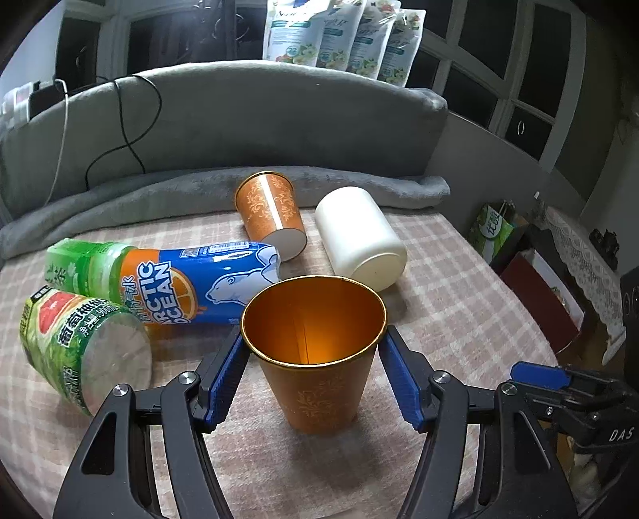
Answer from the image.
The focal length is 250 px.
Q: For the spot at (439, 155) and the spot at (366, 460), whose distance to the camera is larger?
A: The spot at (439, 155)
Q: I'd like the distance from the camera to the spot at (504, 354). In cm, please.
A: 20.6cm
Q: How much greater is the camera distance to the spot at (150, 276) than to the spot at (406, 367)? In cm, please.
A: 6.4cm
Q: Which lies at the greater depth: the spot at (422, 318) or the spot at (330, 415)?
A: The spot at (422, 318)
